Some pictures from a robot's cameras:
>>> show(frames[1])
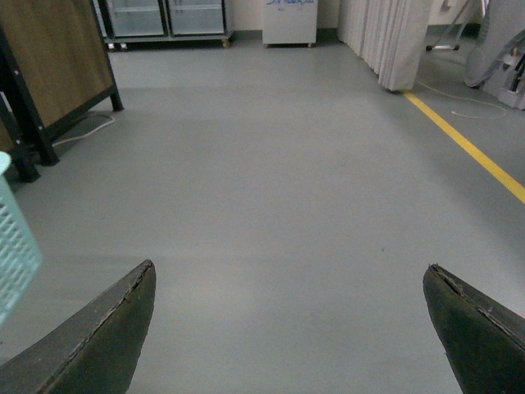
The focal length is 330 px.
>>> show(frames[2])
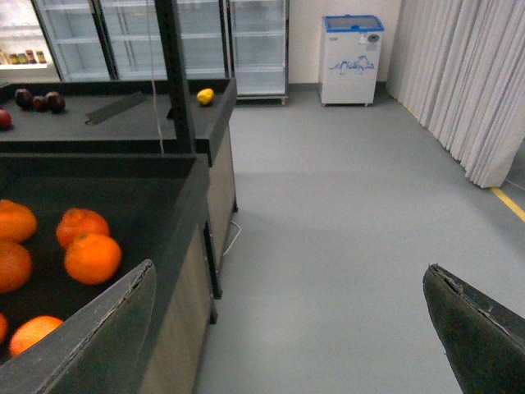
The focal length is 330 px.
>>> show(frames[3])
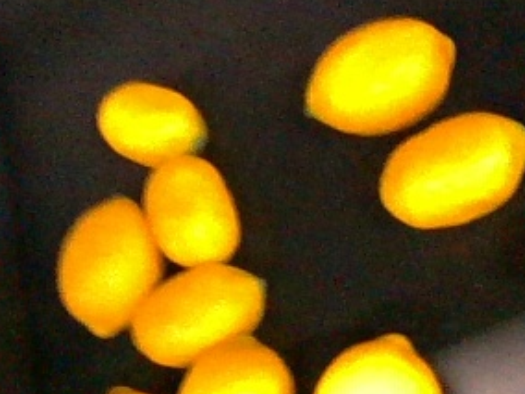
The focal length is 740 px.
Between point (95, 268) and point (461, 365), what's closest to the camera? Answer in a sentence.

Point (461, 365) is closer.

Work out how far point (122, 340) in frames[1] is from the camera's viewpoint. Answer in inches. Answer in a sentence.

It's 3.1in away.

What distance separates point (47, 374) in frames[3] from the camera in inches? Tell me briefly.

Estimated at 19.5in.

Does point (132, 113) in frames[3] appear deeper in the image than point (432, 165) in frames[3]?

yes

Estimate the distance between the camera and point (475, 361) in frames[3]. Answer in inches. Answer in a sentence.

It's 15.5in away.

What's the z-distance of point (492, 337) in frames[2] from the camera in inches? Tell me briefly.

Roughly 2.9in from the viewpoint.

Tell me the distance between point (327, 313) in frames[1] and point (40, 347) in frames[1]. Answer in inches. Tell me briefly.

Straight line: 29.4in.

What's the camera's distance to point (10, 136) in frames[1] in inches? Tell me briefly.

Somewhere near 47.2in.

